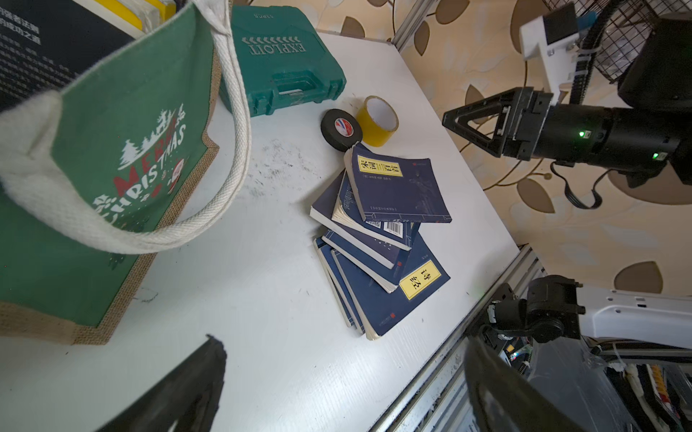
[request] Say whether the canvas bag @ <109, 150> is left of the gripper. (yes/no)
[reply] Yes.
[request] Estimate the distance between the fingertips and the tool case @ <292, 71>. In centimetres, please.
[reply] About 44.9 cm.
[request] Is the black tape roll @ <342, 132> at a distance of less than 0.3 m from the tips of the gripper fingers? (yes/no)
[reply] No.
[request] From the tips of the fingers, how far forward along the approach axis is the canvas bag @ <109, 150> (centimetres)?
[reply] About 7.4 cm.
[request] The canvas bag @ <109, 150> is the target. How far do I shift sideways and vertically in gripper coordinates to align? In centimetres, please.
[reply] Left 13.2 cm, then up 5.7 cm.
